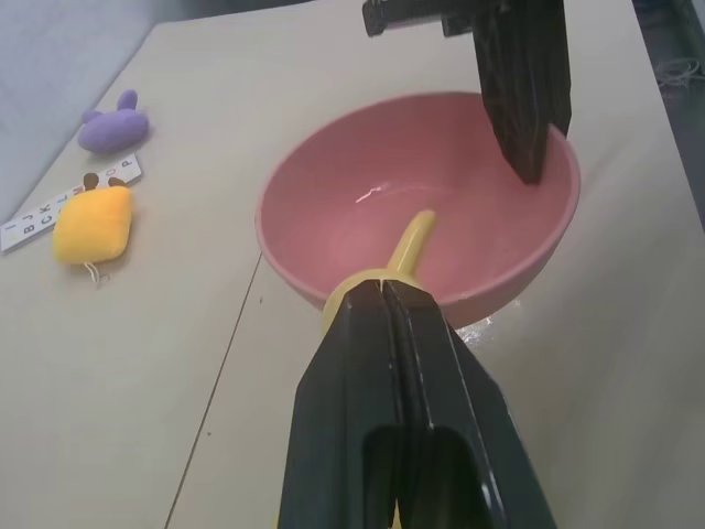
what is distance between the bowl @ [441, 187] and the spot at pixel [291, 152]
79 millimetres

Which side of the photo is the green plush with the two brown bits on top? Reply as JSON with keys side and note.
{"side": "left", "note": "the plush is yellow-orange, not green"}

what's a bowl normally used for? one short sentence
A bowl is normally used to hold or serve food.

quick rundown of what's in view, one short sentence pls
A pink bowl, a yellow item in dark gripper jaws, another dark gripper at the bowl's rim, a yellow-orange plush, a purple plush and a white strip with letters, all on or above a pale table.

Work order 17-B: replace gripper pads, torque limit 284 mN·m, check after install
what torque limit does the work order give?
284 mN·m

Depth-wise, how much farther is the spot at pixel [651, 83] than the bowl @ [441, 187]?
192 millimetres

